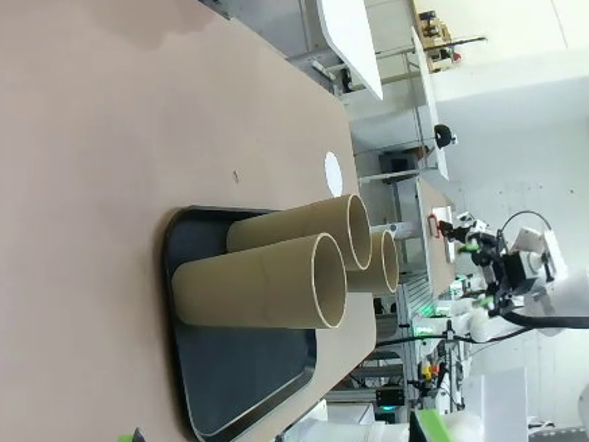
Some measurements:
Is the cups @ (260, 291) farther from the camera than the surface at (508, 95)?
No.
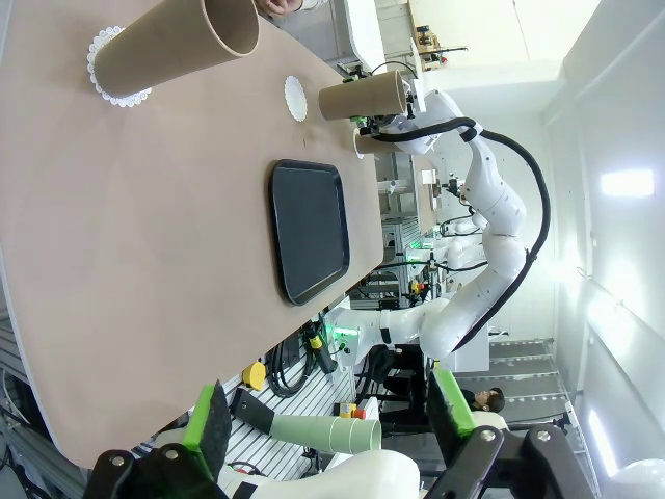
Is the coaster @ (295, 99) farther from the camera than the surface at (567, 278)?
No.
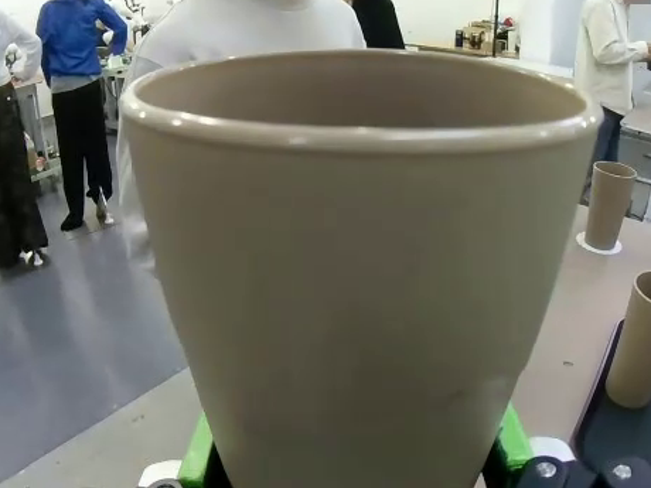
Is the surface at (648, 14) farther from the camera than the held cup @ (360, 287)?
Yes.
